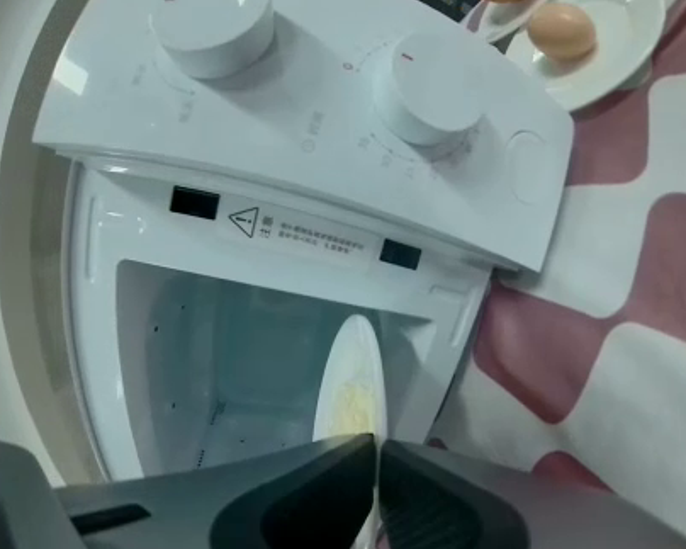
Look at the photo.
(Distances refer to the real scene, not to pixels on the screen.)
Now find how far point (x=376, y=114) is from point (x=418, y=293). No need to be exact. About 0.09 m
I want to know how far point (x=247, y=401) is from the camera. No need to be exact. About 0.40 m
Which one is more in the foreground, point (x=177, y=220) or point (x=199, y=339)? Point (x=177, y=220)
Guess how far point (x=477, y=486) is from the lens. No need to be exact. About 0.05 m
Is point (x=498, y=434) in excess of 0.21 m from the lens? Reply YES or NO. NO
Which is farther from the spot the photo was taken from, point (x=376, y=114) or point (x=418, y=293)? Point (x=418, y=293)
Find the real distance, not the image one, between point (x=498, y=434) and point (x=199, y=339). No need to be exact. About 0.35 m
